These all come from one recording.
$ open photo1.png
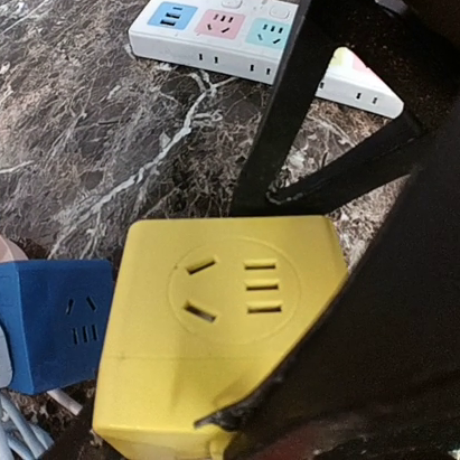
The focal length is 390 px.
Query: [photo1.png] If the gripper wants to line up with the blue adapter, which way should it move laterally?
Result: left
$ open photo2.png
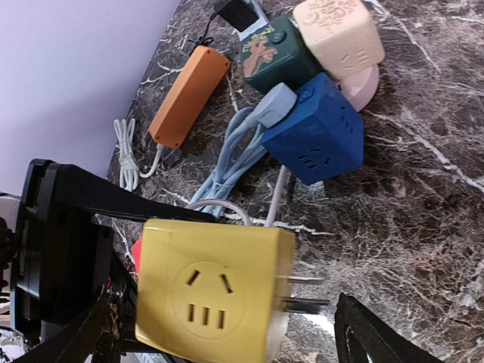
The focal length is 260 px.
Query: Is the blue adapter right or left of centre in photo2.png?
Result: right
